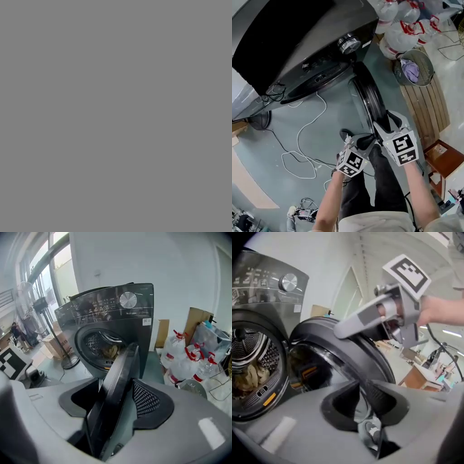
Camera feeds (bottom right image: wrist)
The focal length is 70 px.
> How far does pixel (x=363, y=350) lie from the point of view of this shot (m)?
Around 0.122m.
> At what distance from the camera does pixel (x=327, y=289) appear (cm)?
That's 116.7cm.
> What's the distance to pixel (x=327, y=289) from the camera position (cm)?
118.0cm or so.
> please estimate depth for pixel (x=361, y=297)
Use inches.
It's 156.7in away.
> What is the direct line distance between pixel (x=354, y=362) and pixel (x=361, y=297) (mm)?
That's roughly 5300mm.
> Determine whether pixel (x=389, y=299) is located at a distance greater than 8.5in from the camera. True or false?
False
